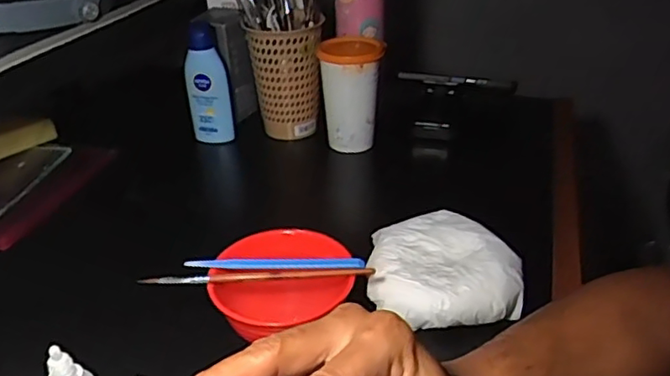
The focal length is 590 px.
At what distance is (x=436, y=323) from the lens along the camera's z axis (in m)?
0.456

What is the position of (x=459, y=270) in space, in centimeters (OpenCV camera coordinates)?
(9.9, 6.5, 47.0)

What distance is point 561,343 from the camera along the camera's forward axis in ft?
1.163

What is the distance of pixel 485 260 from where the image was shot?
0.473 m

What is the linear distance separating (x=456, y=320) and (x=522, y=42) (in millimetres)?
1090

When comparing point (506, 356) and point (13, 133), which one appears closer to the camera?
point (506, 356)

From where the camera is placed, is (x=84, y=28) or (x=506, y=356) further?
(x=84, y=28)

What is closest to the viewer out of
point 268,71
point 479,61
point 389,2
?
point 268,71

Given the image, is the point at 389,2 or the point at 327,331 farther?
the point at 389,2

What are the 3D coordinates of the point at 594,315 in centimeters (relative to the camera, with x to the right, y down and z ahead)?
(16.5, 8.1, 37.7)

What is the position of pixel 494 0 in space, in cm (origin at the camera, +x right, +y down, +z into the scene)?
(33.5, -39.3, 124.3)

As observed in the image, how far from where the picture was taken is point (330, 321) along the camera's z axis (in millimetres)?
286

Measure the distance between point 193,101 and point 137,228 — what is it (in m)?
0.173

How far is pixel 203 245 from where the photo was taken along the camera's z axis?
2.334 feet

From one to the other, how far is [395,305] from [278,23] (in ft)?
1.376

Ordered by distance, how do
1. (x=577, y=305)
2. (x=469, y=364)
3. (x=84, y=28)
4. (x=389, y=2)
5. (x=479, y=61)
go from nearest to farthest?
(x=469, y=364) → (x=577, y=305) → (x=84, y=28) → (x=389, y=2) → (x=479, y=61)

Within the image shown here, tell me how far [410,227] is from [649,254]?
72.7 centimetres

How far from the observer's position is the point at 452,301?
17.67 inches

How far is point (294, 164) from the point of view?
793 mm

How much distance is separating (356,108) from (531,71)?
93.9 centimetres

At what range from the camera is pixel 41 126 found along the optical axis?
2.437ft

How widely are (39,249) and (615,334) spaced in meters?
0.544

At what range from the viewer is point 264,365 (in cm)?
25.6
